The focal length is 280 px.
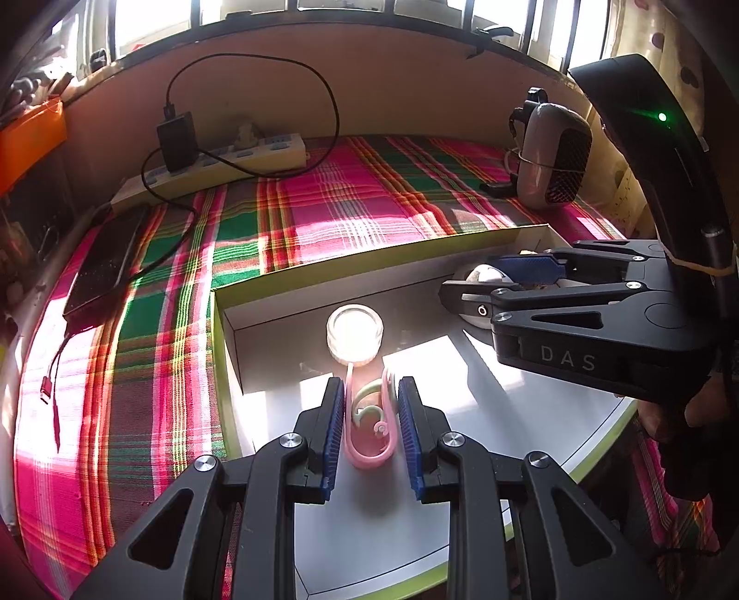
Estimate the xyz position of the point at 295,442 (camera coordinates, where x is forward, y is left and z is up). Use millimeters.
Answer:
(74, 21, -37)

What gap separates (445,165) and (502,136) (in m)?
0.254

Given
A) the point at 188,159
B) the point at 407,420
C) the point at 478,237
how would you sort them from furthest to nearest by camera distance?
1. the point at 188,159
2. the point at 478,237
3. the point at 407,420

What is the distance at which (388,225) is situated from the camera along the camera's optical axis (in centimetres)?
22.5

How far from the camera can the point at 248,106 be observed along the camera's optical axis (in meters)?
0.299

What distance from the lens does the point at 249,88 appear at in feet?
0.913

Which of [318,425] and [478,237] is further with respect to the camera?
[478,237]

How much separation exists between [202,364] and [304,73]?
0.398 meters

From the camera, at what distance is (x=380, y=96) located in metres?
0.349

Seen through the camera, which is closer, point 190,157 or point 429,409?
point 429,409

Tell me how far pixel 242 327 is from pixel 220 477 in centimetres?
10.2

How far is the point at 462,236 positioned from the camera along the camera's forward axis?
0.166 meters

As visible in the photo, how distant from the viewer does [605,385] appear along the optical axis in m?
0.062

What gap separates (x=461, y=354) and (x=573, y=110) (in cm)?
70.7

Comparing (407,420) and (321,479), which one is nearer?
(321,479)

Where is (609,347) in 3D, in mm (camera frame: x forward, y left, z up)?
(58, -67, -10)

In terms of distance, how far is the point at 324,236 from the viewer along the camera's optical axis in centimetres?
20.8

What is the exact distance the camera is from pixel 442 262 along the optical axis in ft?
0.575

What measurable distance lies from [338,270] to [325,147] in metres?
0.291

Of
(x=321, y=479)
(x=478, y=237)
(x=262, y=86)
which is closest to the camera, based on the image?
(x=321, y=479)

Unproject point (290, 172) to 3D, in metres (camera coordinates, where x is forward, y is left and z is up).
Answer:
(0.286, 0.090, 0.160)

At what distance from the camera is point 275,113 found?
0.323 metres

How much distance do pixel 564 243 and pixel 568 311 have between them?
0.142 metres
